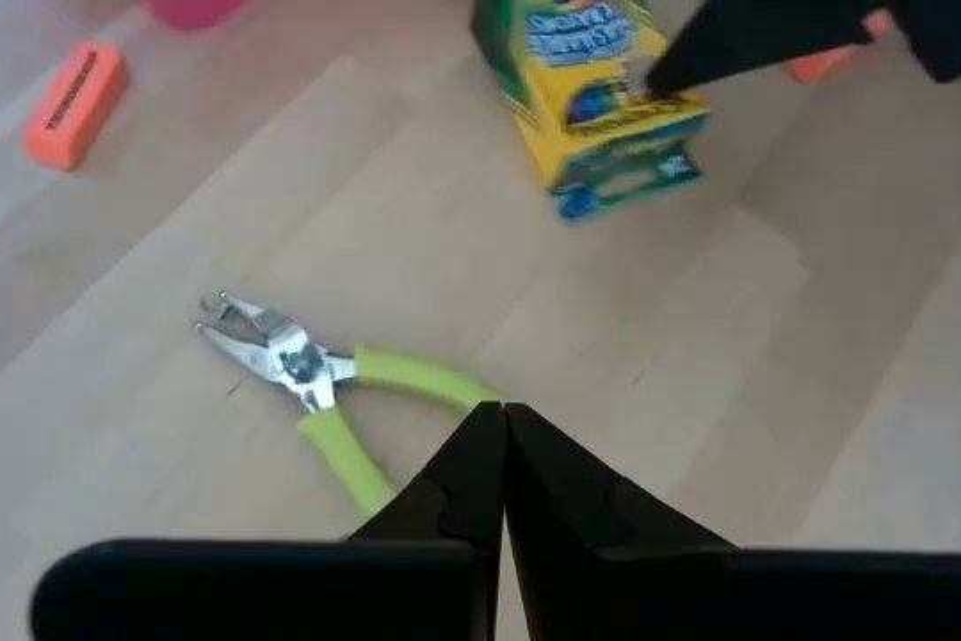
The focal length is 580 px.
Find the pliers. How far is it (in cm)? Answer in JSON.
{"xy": [290, 362], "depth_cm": 21.8}
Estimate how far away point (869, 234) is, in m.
0.265
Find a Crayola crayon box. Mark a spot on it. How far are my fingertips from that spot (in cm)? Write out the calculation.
Where the fingertips would meet: pixel (498, 427), depth ~ 11.0 cm
Crayola crayon box: pixel (572, 50), depth ~ 24.5 cm
Ahead = object depth - fingertip depth = 24.5 - 11.0 = 13.5 cm
Right of the fingertips ~ 4.4 cm
Down from the fingertips ~ -13.7 cm
Total distance = sqrt(ahead**2 + right**2 + down**2) = sqrt(13.5**2 + 4.4**2 + (-13.7)**2) = 19.7 cm
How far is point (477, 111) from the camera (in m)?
0.270
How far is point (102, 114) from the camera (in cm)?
25.3
